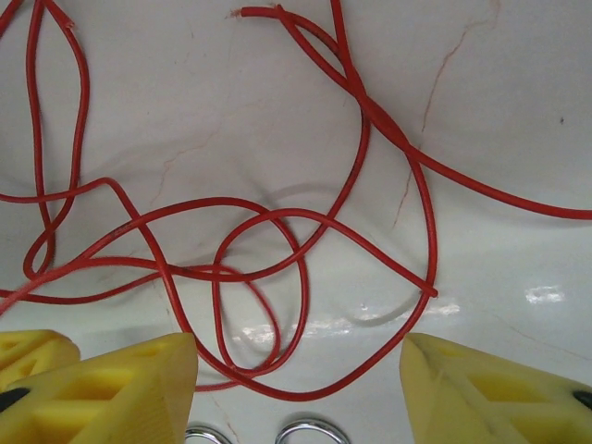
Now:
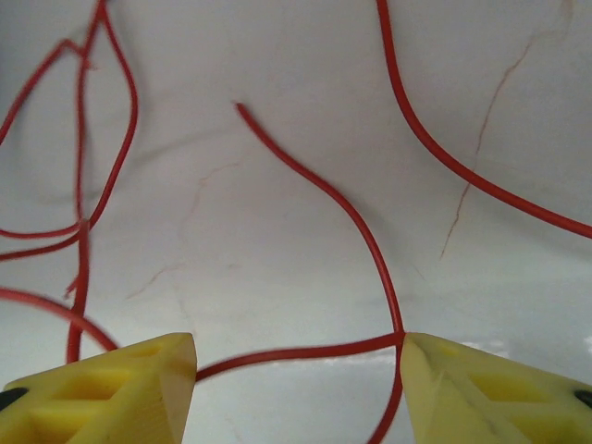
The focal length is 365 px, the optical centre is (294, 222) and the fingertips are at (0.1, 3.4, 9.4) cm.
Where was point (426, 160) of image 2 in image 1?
[379, 140]
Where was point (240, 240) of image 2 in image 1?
[208, 220]
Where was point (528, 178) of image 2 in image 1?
[467, 155]
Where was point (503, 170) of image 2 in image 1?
[446, 147]
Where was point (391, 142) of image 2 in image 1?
[347, 122]
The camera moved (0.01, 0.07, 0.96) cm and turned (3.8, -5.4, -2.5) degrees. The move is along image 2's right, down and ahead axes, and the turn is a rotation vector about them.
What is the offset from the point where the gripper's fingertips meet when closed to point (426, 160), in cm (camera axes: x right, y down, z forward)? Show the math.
In image 1: (379, 140)
Lens distortion: small
With the camera's turn undone = (379, 140) rotated by (-3.8, 5.4, 2.5) degrees = (418, 168)
Parallax in x = 418 - 426 = -8 px, too small to triangulate
Estimated depth ~ 12.4 cm
Right of the camera = (x - centre x) * depth / focal length = (426 - 294) * 12.4 / 365 = 4.5 cm
Down from the camera = (y - centre y) * depth / focal length = (160 - 222) * 12.4 / 365 = -2.1 cm
Offset = (right, down, depth) - fingertips = (4.5, -2.1, 12.4) - (0.1, 3.4, 9.4) = (4.4, -5.5, 3.0) cm
Between the fingers? no
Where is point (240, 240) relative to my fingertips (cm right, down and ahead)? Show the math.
In image 1: (208, 220)
Lens distortion: small
With the camera's turn undone = (208, 220) rotated by (-3.8, 5.4, 2.5) degrees = (243, 241)
Parallax in x = 243 - 240 = 3 px, too small to triangulate
Estimated depth ~ 15.8 cm
Right of the camera = (x - centre x) * depth / focal length = (240 - 294) * 15.8 / 365 = -2.3 cm
Down from the camera = (y - centre y) * depth / focal length = (240 - 222) * 15.8 / 365 = 0.8 cm
Offset = (right, down, depth) - fingertips = (-2.3, 0.8, 15.8) - (0.1, 3.4, 9.4) = (-2.4, -2.6, 6.4) cm
Between the fingers? no
